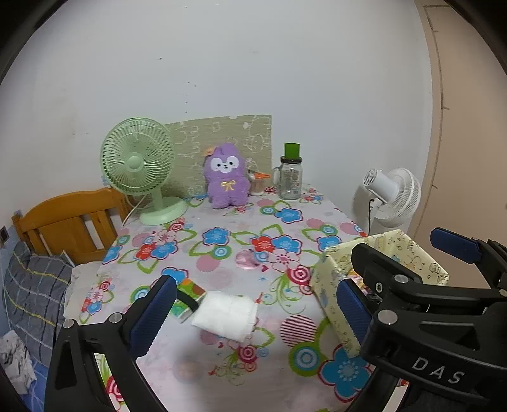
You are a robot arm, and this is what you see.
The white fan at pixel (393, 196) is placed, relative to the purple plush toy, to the right in this shot.
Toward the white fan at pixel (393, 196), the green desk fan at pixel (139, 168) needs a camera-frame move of 885 millimeters to the right, 26 millimeters down and 277 millimeters forward.
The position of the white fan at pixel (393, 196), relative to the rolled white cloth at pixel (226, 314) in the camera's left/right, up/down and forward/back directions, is 642 millimeters to the right, 248 millimeters up and 419 millimeters forward.
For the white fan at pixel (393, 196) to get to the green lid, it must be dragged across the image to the left.
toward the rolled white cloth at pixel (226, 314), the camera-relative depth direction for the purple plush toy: closer
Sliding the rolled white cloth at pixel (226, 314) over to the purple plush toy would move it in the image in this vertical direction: up.
